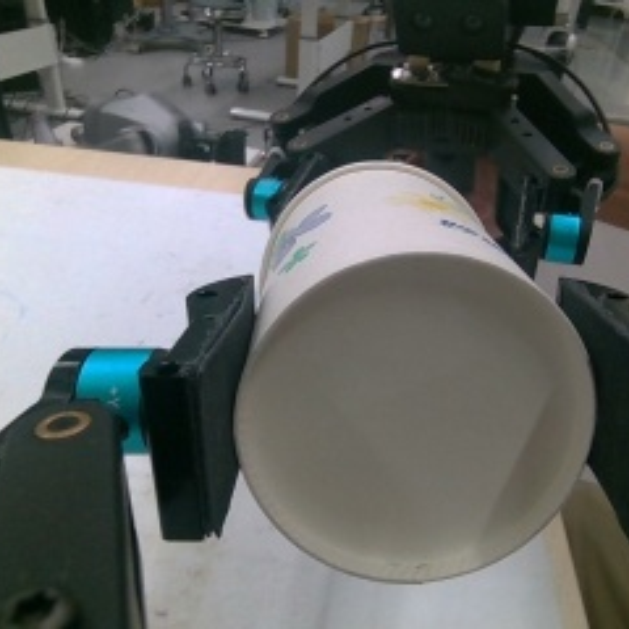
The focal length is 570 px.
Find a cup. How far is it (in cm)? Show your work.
Pixel: (412, 412)
Opposite edges: (252, 345), (592, 411)
Span in pixels = √((592 - 252)² + (411 - 345)²) = 346 px
True span ≈ 4.9 cm
Distance = focal length × true span / span in pixels = 570 × 4.9 / 346 = 8.1 cm
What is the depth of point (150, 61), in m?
3.583
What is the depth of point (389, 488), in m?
0.084
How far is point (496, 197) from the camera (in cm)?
23.5
